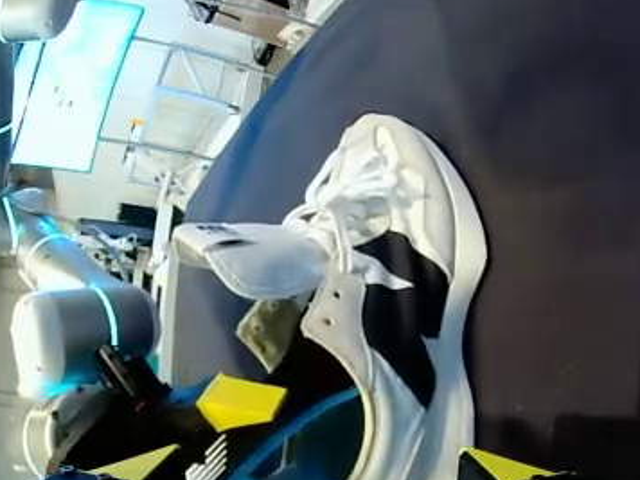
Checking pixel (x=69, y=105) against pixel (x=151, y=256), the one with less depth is pixel (x=69, y=105).
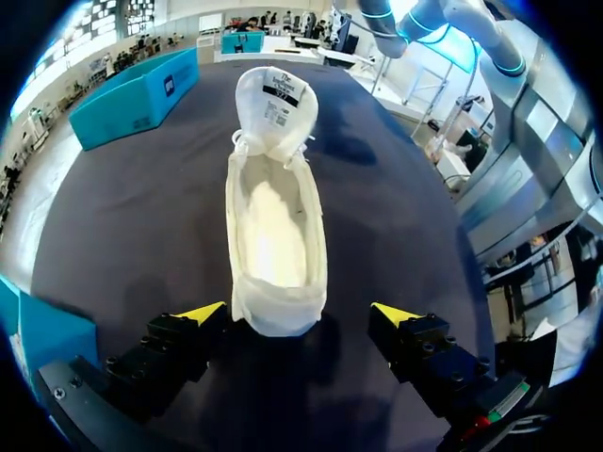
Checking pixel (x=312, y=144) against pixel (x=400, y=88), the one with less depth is pixel (x=312, y=144).
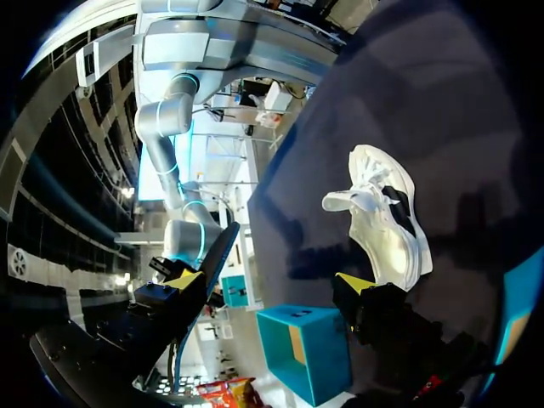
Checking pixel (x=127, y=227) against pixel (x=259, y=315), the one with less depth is pixel (x=259, y=315).
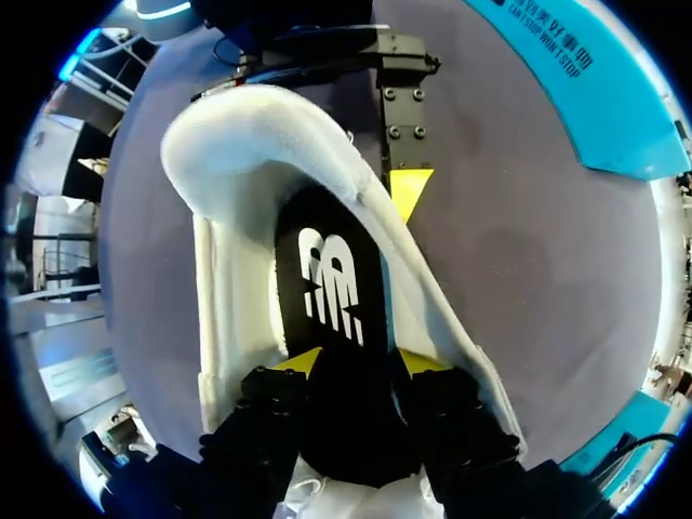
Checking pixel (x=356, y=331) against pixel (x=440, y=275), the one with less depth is pixel (x=356, y=331).
